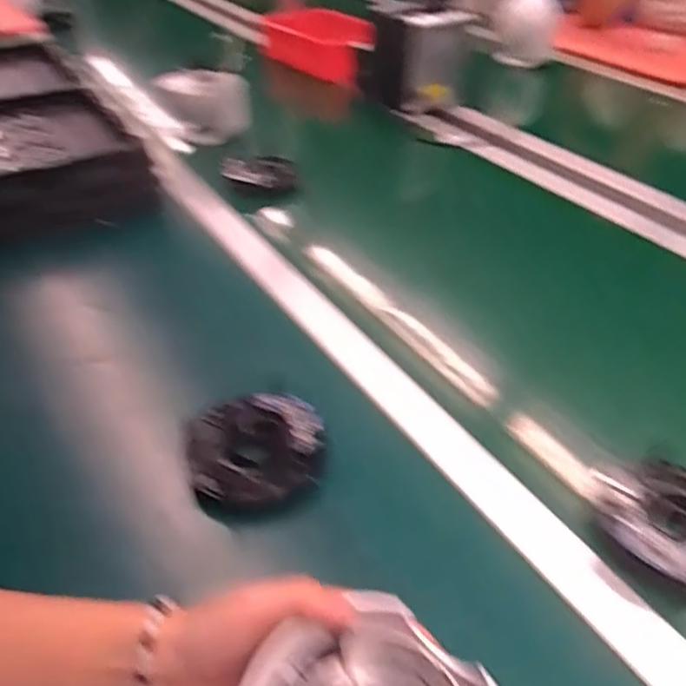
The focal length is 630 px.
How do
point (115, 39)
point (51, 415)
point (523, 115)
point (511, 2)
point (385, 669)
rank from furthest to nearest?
point (115, 39) → point (523, 115) → point (511, 2) → point (51, 415) → point (385, 669)

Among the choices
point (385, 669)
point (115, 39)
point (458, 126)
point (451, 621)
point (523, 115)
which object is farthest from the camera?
point (115, 39)

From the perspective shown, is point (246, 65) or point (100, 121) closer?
point (100, 121)

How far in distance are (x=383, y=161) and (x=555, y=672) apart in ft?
2.56

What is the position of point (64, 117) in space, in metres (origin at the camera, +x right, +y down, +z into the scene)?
(-0.375, -0.304, 0.852)

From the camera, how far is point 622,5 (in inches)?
64.99

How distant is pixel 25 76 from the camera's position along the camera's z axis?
3.327ft

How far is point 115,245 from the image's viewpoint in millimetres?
679

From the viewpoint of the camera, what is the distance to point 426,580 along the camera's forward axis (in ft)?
1.33

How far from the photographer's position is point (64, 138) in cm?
81.9

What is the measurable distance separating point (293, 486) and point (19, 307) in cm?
40.8

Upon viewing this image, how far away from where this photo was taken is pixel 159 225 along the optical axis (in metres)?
0.66

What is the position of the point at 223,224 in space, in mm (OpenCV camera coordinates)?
(-151, -150, 798)

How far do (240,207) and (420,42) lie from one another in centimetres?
52.4

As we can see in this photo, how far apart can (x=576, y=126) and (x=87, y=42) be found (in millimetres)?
1297

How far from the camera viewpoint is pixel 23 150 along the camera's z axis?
0.78 m

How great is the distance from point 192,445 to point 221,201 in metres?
0.45

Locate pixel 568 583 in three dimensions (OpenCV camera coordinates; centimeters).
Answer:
(15.1, 16.1, 42.3)

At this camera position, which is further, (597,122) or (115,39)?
(115,39)

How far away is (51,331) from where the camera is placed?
676 mm

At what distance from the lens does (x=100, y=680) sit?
0.993 ft

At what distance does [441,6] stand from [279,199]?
562 mm

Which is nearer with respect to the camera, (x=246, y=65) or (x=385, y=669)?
(x=385, y=669)
